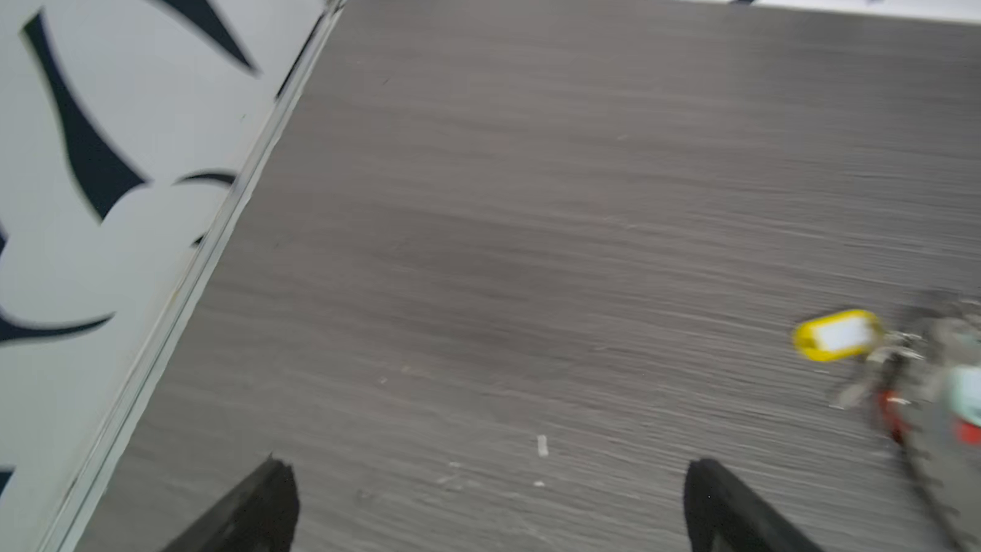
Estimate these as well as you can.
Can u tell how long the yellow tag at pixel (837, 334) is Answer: ~2.1 in
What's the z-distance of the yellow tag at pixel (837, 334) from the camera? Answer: ~9.6 in
